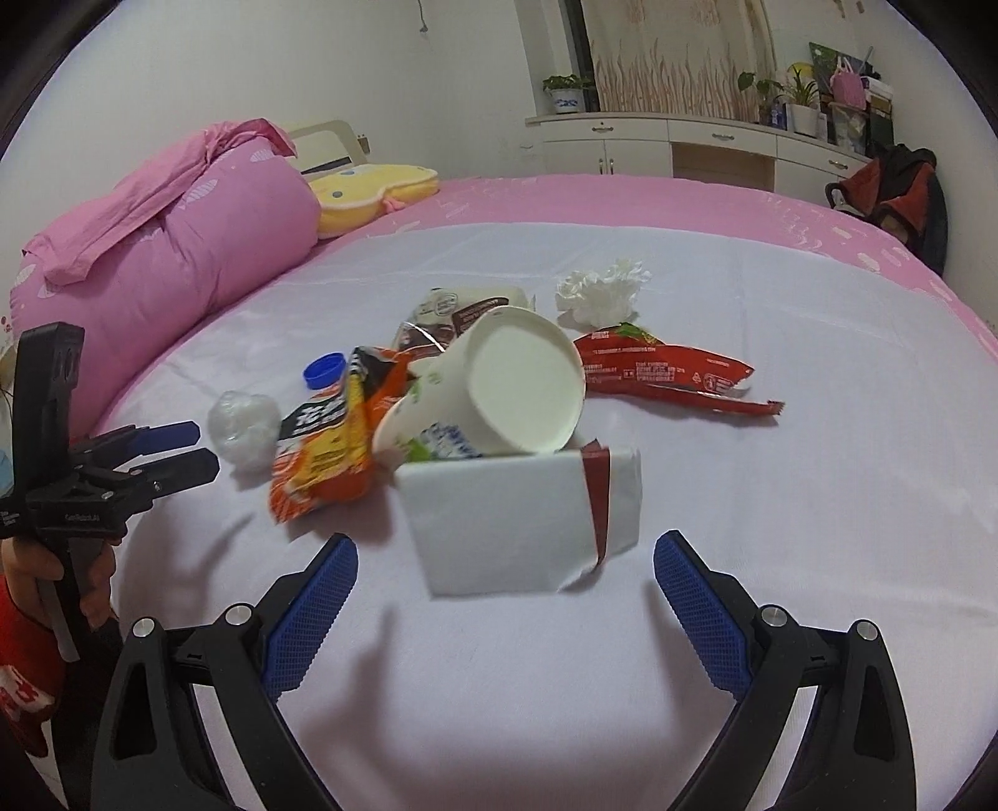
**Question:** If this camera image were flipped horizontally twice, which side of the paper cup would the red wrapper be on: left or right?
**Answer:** Right

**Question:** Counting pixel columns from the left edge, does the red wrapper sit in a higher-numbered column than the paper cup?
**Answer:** Yes

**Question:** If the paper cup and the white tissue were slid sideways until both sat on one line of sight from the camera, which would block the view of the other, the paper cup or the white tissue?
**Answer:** The paper cup

